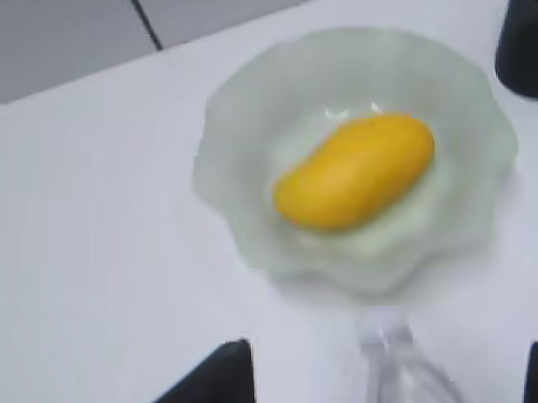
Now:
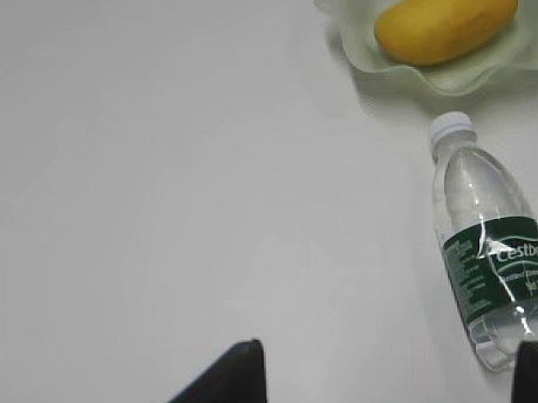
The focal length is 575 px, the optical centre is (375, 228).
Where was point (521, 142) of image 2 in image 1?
[461, 312]
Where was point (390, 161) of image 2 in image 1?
[317, 362]
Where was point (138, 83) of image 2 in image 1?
[3, 300]
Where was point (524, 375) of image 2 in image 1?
on the gripper
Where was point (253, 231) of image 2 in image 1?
out of view
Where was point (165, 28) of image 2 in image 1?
[29, 217]
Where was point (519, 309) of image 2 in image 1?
out of view
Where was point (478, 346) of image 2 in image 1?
out of view
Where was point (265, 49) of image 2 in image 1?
[152, 228]
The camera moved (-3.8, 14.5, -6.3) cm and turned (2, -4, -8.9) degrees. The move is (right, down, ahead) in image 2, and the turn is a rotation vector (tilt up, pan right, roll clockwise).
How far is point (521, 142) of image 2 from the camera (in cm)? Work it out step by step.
Same point in image 1: (461, 312)
Lens distortion: small
Without the rotation = (461, 312) rotated by (-2, 4, 8.9) degrees = (487, 349)
Parallax in y = 349 - 142 = 207 px
Pixels from centre = 349 - 228 = 121 px
Depth = (focal length * move down - pixels from centre * move ahead) / parallax = (575 * 14.5 - 121 * (-6.3)) / 207 = (8337.5 - (-762.3)) / 207 = 9099.8 / 207 = 44.0 cm
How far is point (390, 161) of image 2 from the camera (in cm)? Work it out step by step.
Same point in image 1: (317, 362)
Lens distortion: small
Without the rotation = (317, 362) rotated by (-2, 4, 8.9) degrees = (335, 375)
Parallax in y = 375 - 161 = 214 px
Pixels from centre = 375 - 228 = 147 px
Depth = (focal length * move down - pixels from centre * move ahead) / parallax = (575 * 14.5 - 147 * (-6.3)) / 214 = (8337.5 - (-926.1)) / 214 = 9263.6 / 214 = 43.3 cm
